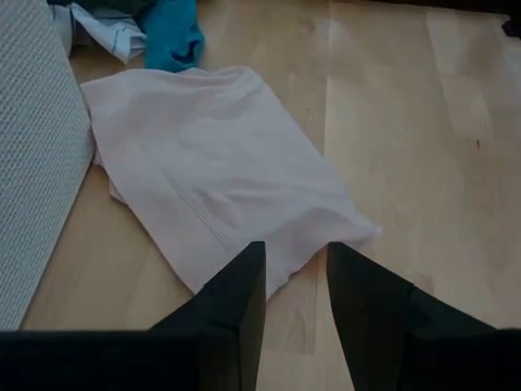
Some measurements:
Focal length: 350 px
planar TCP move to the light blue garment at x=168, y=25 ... 12.6 cm to the left, then 10.7 cm up
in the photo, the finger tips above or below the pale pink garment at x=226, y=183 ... below
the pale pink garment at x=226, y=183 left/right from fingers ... 4.3 cm to the left
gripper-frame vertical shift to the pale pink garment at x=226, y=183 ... 2.8 cm down
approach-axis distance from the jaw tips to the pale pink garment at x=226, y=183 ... 16.9 cm
